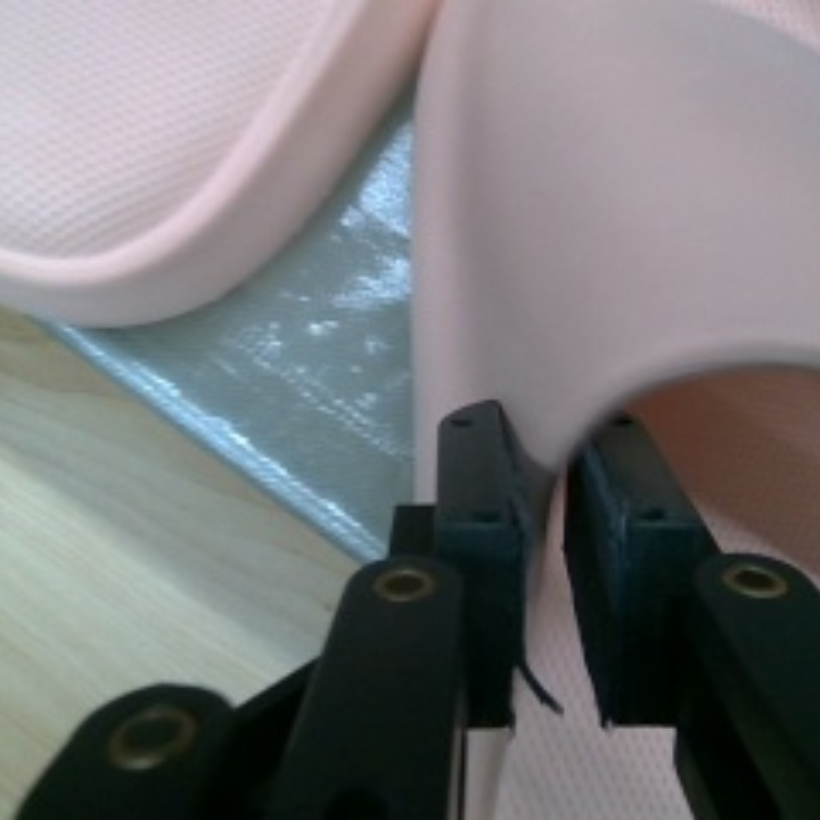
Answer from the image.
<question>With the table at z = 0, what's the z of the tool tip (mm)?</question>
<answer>234 mm</answer>
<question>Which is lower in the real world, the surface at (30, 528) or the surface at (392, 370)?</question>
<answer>the surface at (30, 528)</answer>
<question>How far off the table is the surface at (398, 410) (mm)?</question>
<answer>186 mm</answer>
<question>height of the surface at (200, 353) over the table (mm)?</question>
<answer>186 mm</answer>
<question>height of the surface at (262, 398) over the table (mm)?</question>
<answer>186 mm</answer>
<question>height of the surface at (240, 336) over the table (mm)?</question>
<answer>186 mm</answer>
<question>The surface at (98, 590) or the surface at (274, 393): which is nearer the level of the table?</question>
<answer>the surface at (98, 590)</answer>
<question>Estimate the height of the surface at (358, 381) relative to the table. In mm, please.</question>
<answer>185 mm</answer>
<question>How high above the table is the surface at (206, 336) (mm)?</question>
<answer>186 mm</answer>
